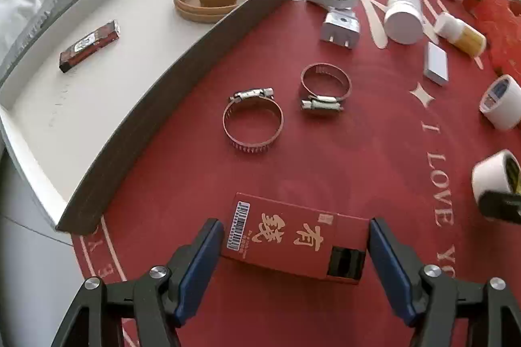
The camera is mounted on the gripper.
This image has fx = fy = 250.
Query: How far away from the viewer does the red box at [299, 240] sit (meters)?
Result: Close to 0.108 m.
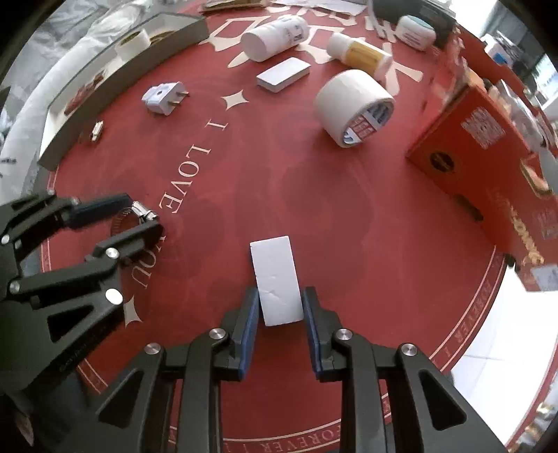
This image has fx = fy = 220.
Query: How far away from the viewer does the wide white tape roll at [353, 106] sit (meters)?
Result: Close to 0.100 m.
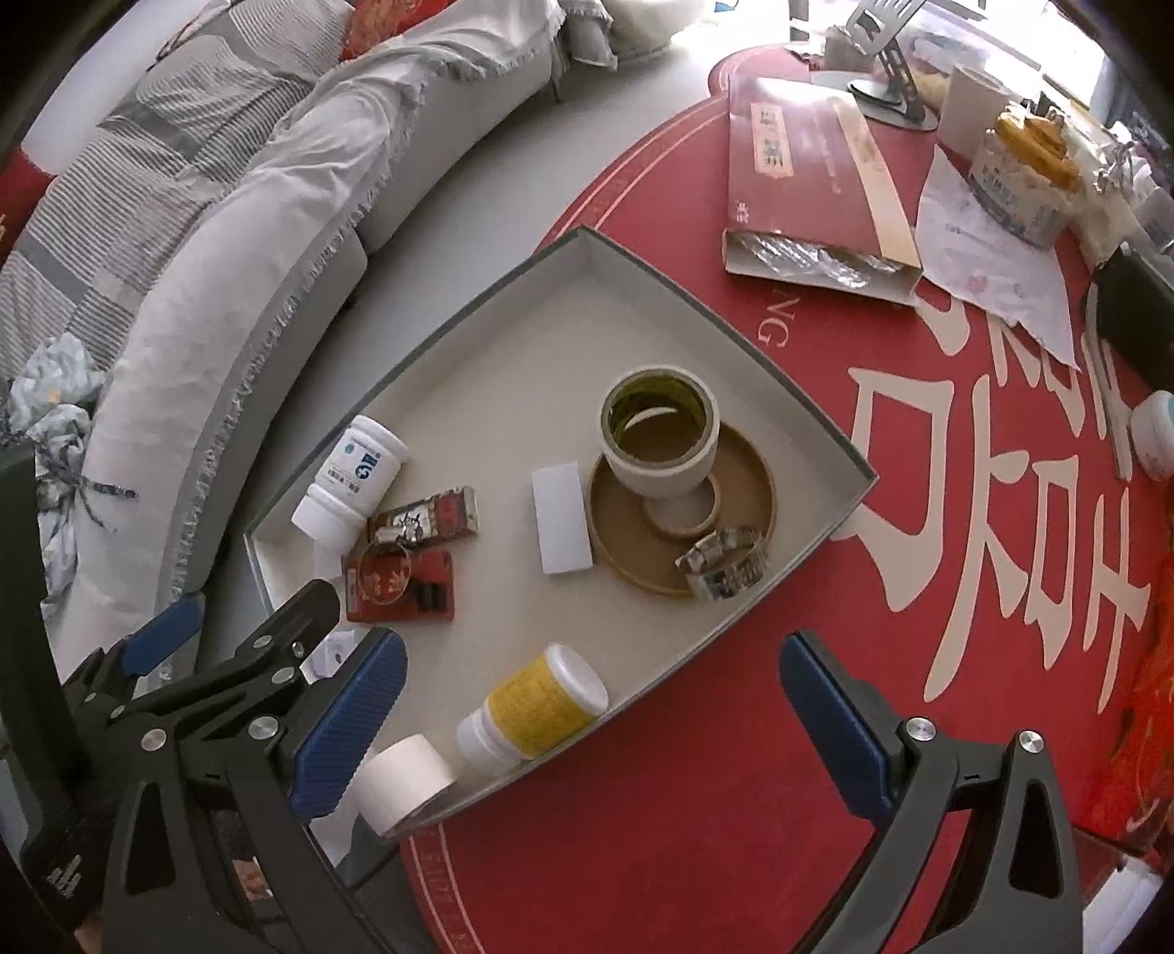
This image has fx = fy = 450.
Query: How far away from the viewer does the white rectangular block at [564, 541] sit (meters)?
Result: Close to 0.202 m.
